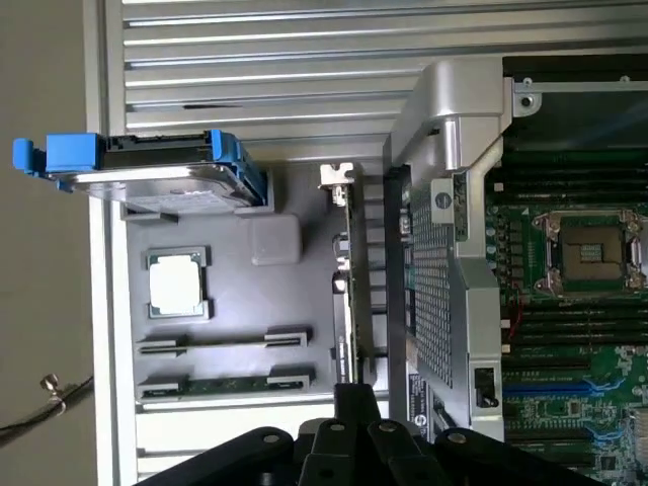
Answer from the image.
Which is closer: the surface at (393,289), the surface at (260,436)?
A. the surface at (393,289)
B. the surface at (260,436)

B

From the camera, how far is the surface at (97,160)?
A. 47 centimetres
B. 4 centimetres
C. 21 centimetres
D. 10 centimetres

C

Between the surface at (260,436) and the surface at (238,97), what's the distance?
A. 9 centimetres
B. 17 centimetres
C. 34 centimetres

C

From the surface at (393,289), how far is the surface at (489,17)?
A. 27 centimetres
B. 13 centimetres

A

